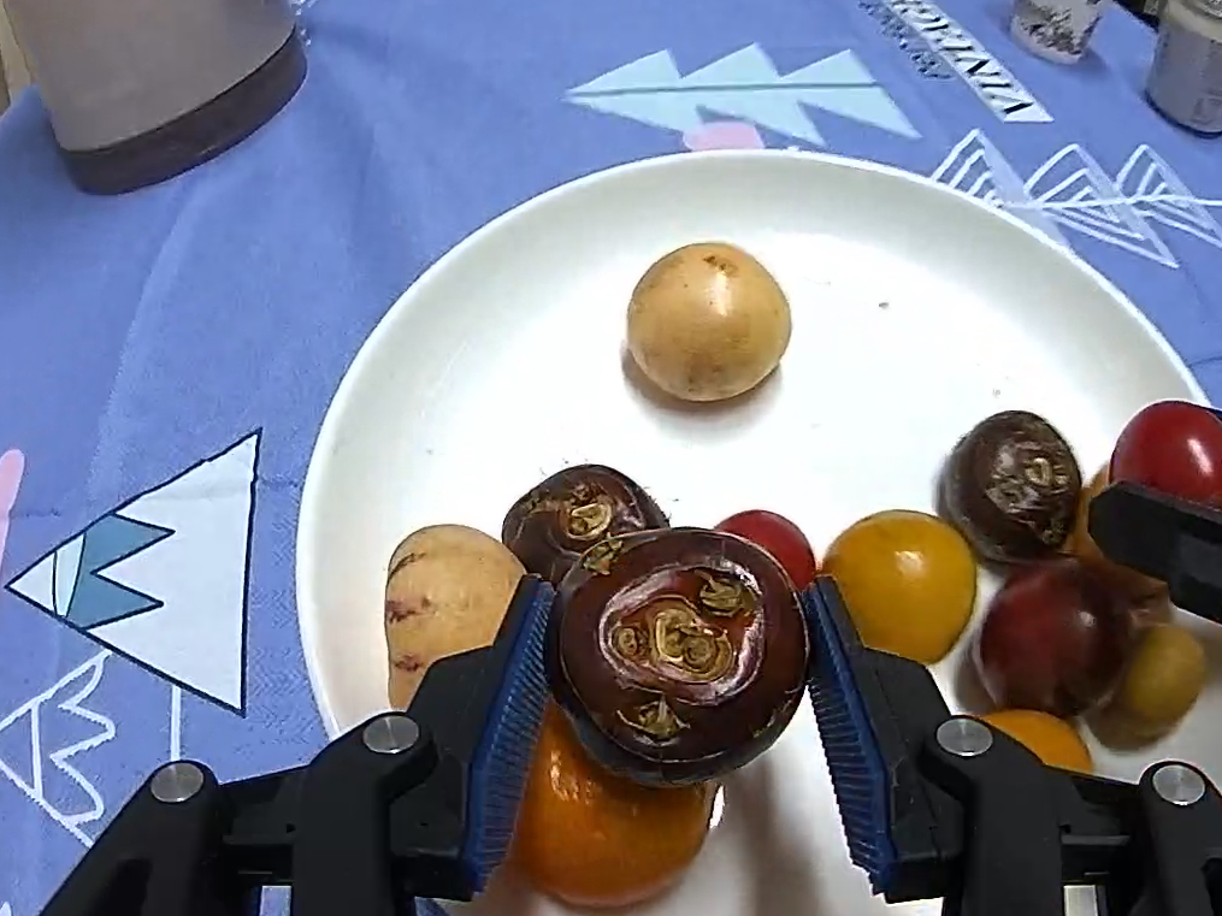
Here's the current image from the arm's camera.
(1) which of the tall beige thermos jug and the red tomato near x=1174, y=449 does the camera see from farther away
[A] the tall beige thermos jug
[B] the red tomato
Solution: [A] the tall beige thermos jug
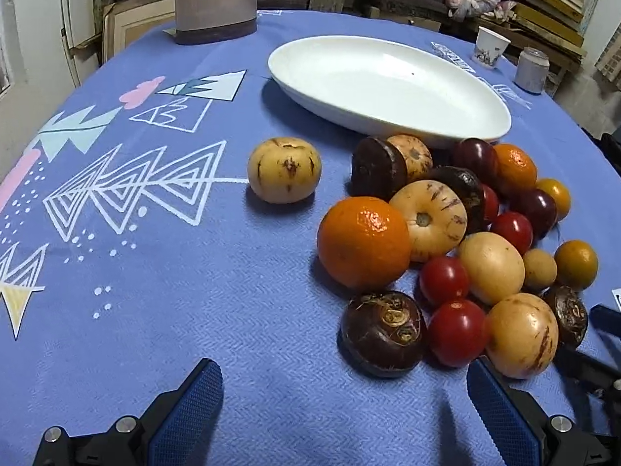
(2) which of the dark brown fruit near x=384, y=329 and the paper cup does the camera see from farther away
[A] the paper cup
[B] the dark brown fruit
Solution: [A] the paper cup
